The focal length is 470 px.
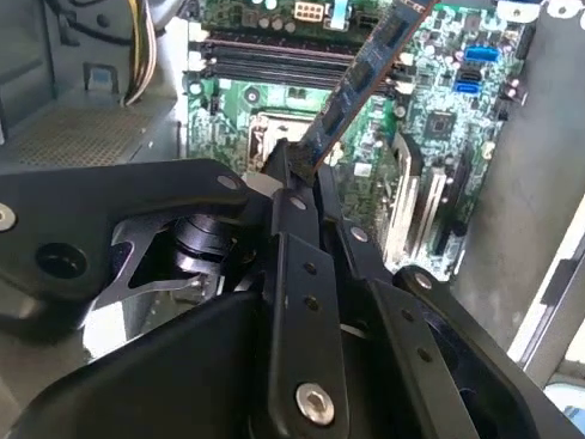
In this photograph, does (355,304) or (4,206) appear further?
(355,304)

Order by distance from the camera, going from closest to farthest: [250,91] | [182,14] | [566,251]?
1. [566,251]
2. [182,14]
3. [250,91]

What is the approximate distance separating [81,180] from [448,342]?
0.082 m

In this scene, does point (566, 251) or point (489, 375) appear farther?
point (566, 251)

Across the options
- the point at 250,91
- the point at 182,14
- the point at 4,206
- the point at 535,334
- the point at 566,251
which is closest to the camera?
the point at 4,206

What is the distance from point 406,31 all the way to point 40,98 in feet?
0.994

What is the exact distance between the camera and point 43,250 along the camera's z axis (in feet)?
0.223

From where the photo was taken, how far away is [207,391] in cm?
6.6

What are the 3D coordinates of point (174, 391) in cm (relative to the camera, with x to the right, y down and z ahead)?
(-1.6, 2.3, 6.4)

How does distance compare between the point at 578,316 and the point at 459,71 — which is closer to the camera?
the point at 578,316

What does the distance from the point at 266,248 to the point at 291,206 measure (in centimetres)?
2.2

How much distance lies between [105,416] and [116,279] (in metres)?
0.037

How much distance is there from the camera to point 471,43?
1.092 ft

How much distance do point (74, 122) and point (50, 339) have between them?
0.284 metres

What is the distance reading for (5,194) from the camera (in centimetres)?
7.2

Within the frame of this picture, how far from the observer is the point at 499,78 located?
0.346 meters

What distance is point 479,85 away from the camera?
0.345 meters

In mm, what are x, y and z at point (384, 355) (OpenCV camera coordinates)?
(16, 24, 84)

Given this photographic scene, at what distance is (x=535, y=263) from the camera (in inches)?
12.30

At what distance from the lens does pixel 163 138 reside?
341 mm

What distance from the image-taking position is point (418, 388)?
2.92 inches

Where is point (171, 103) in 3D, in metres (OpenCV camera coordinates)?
(-0.093, -0.090, 0.360)
